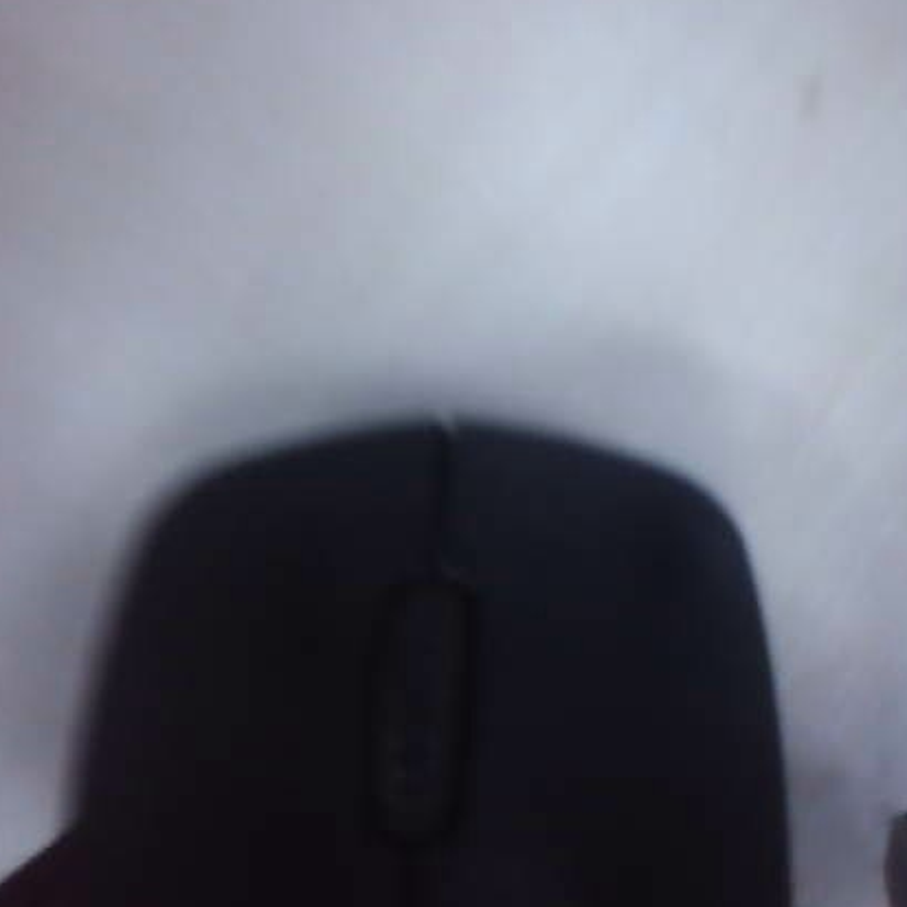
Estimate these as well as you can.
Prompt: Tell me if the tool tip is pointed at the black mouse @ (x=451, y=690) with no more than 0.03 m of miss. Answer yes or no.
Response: Yes

